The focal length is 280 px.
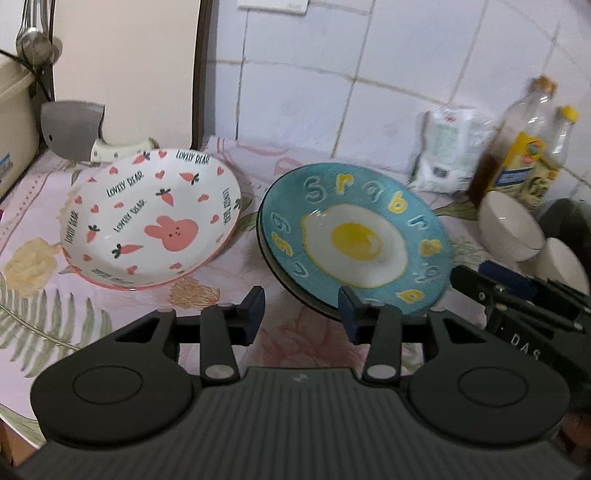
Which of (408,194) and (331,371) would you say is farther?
(408,194)

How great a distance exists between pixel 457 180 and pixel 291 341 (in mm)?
338

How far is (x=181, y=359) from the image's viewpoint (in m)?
0.183

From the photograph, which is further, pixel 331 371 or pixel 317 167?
pixel 317 167

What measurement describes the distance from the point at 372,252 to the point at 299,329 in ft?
0.357

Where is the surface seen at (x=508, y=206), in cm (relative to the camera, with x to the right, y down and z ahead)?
(33.2, -3.4, 34.0)

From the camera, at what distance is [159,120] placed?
31.5 centimetres

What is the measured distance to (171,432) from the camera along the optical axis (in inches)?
1.50

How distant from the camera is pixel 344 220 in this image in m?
0.298

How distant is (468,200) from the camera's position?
1.332ft

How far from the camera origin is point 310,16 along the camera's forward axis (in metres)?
0.267

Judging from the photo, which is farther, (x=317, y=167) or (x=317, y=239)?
(x=317, y=167)

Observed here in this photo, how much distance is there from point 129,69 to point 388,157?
404 millimetres

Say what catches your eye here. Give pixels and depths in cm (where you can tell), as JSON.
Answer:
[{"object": "teal egg plate", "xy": [355, 240], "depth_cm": 27.9}, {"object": "cleaver", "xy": [72, 131], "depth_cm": 29.7}, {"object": "counter", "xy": [44, 229]}, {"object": "white bunny plate", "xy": [150, 218], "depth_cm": 26.5}]

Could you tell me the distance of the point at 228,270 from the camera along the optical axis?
24.7 cm

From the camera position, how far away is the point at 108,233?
24.3cm

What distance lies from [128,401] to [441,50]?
43.3cm

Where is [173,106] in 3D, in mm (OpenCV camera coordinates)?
(-161, -157, 304)
